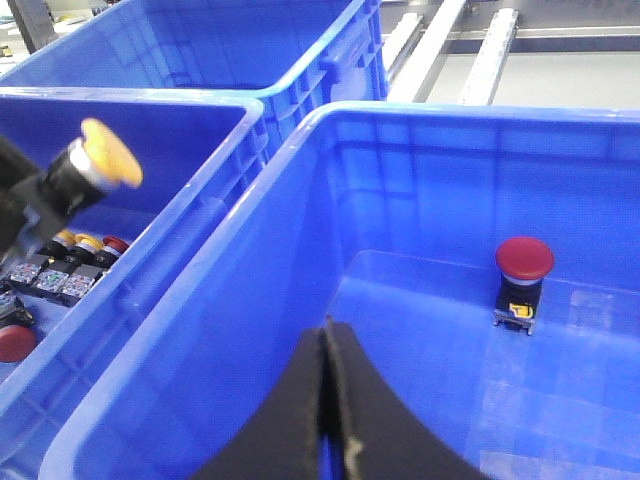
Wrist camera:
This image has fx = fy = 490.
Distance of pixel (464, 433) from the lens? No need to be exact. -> 33 cm.
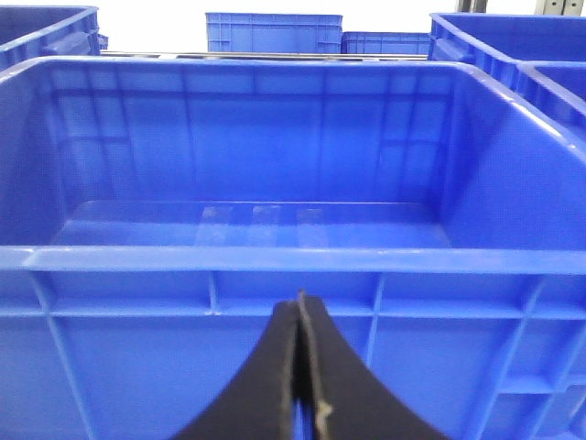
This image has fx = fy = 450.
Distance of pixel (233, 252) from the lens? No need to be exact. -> 17 cm.
